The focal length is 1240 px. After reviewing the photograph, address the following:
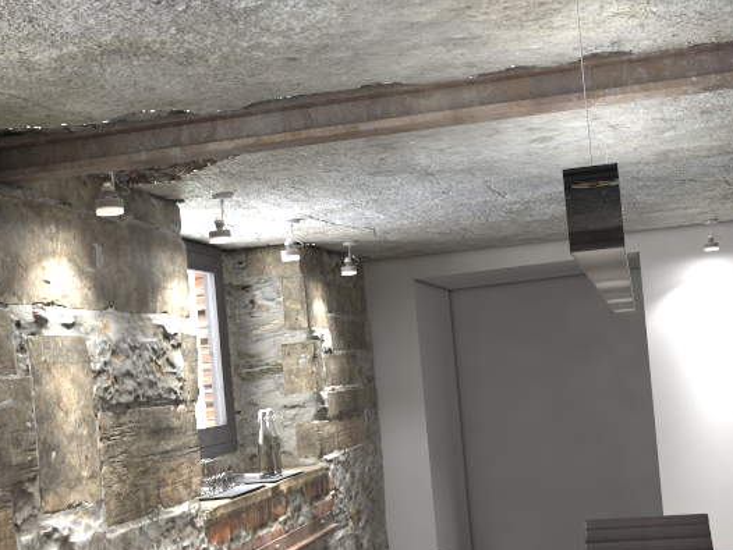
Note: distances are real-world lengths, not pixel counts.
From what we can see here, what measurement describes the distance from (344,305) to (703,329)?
199 centimetres

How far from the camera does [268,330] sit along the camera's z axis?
19.6 feet

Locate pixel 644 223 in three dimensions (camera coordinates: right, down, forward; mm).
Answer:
(1477, -271, 6617)

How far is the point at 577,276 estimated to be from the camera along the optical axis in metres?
8.37

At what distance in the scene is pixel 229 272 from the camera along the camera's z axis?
600cm

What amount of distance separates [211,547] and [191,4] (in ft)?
8.36

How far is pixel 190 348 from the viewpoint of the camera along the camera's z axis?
4.27m

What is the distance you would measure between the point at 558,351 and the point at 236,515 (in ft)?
13.9

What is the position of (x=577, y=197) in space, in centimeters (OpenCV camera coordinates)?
(28, -10, 166)

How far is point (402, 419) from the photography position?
23.6ft

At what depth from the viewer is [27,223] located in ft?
10.7

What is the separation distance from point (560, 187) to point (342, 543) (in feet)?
7.34

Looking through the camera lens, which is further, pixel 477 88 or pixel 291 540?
pixel 291 540

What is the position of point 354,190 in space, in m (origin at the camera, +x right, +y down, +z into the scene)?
(-0.04, -0.30, 4.47)

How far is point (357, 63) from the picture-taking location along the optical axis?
267cm

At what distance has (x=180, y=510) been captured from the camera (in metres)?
4.05

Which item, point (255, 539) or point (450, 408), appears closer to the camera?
point (255, 539)

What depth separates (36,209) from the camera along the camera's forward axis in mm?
3318

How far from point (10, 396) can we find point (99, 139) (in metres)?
0.68

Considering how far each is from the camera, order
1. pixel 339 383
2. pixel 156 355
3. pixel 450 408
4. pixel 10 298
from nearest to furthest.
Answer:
1. pixel 10 298
2. pixel 156 355
3. pixel 339 383
4. pixel 450 408

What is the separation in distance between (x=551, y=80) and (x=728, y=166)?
2.08 m

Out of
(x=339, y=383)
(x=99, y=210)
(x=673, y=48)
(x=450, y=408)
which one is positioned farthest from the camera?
(x=450, y=408)
